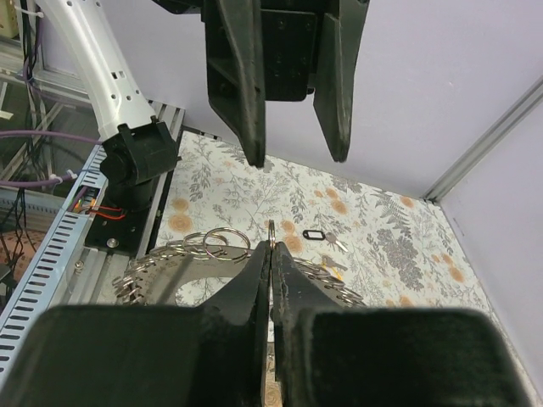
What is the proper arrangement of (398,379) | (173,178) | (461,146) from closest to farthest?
(398,379)
(173,178)
(461,146)

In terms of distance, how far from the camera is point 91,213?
1.602ft

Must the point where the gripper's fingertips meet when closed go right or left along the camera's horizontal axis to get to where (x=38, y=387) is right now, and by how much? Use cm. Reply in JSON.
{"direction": "left", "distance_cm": 2.1}

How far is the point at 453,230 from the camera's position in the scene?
2.807 feet

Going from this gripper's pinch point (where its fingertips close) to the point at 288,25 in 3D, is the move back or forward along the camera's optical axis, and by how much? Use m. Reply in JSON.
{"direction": "forward", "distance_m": 0.031}

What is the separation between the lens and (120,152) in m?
0.41

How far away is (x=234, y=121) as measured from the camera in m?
0.18

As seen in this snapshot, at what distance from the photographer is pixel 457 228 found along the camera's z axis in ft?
2.83

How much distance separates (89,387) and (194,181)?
0.60 meters

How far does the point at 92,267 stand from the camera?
1.434 feet

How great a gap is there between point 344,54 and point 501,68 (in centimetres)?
74.8

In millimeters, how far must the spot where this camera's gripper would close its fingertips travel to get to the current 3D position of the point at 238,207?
471

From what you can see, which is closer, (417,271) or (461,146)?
(417,271)

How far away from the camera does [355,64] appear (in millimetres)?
152

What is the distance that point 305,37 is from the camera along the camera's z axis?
18.5 cm

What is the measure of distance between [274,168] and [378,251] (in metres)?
0.28

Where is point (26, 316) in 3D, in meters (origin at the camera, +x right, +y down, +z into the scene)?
(-0.280, 0.124, 0.372)

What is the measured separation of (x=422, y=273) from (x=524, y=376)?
9.77 inches

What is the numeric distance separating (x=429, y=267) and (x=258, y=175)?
419mm

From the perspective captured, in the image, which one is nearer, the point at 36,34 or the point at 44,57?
the point at 36,34

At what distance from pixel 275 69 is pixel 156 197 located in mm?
418

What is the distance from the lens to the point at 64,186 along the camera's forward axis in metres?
0.51

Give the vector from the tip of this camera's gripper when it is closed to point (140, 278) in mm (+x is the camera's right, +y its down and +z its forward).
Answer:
(-68, 18, 19)

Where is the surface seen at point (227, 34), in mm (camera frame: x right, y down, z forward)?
(-21, -76, 145)

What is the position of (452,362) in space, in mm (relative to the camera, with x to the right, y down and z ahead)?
(17, 15, 31)

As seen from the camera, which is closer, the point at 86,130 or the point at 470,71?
the point at 86,130

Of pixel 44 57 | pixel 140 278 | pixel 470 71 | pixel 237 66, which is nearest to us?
pixel 237 66
